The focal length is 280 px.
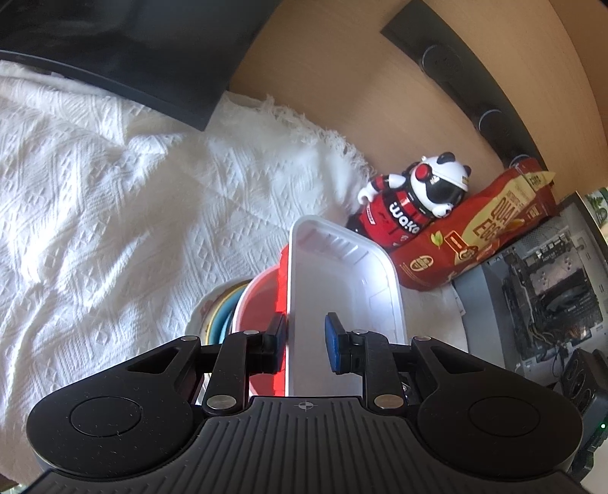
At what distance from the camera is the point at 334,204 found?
0.484 metres

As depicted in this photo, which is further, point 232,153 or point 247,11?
point 232,153

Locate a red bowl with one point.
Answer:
(262, 300)

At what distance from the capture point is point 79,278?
213mm

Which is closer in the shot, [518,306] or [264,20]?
[264,20]

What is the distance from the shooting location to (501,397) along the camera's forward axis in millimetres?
52

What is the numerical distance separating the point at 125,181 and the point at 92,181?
3.9 cm

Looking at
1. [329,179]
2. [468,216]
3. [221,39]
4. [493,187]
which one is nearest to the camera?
[221,39]

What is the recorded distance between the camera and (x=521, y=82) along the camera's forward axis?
0.310 m

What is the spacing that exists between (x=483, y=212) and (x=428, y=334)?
0.885 feet

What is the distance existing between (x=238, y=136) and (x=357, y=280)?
281 mm

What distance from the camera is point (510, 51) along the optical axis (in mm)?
275

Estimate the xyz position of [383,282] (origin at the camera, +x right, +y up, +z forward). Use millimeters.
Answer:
(65, -27, 231)

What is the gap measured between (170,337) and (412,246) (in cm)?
40.0

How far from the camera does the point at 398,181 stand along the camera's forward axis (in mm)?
418

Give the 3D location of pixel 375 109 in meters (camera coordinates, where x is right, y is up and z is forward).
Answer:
(0.113, 0.228, 0.411)

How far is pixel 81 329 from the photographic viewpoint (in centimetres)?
20.1

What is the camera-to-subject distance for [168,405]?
5.5 cm
